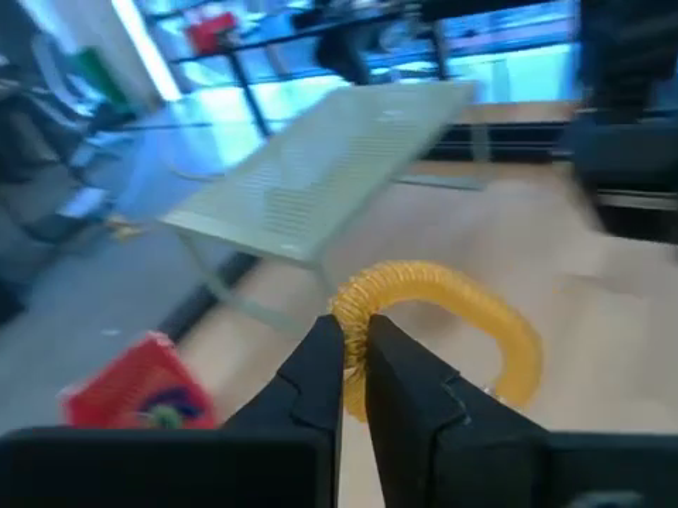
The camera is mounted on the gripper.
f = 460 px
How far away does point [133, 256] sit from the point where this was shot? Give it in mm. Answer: 2495 mm
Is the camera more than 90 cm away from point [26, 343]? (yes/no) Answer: yes
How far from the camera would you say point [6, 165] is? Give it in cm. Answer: 299.0 cm
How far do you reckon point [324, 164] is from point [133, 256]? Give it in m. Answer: 2.328 m
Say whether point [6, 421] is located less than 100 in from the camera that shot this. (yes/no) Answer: yes
